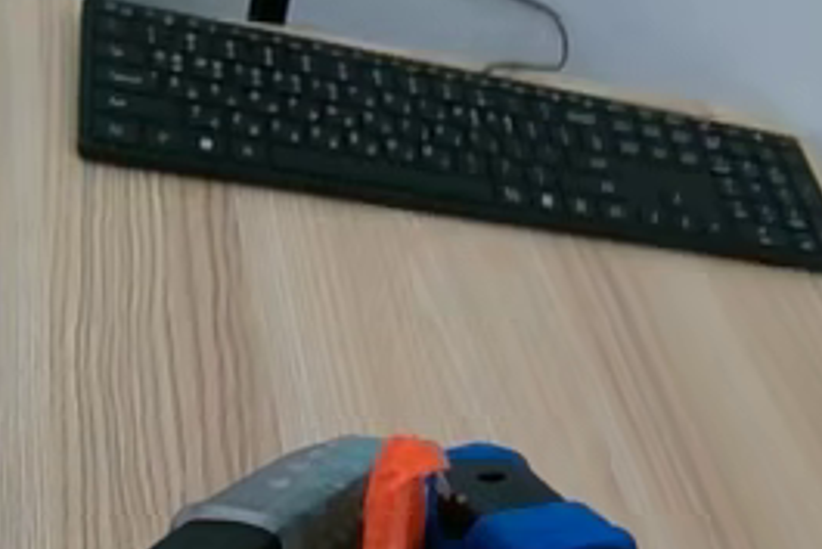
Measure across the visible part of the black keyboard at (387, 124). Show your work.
True size ≈ 40.9 cm
Edge pixels: (77, 77), (819, 190)
Size in pixels = √((819 - 77)² + (190 - 77)²) = 751 px
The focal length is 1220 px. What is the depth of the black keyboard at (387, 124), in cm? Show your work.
Distance from the camera = focal length × true size / size in pixels = 1220 × 40.9 / 751 = 66.4 cm
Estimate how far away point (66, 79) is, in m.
0.56
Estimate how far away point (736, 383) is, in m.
0.58
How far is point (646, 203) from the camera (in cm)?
64.5
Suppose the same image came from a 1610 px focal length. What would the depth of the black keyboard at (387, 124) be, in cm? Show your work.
Distance from the camera = focal length × true size / size in pixels = 1610 × 40.9 / 751 = 87.7 cm
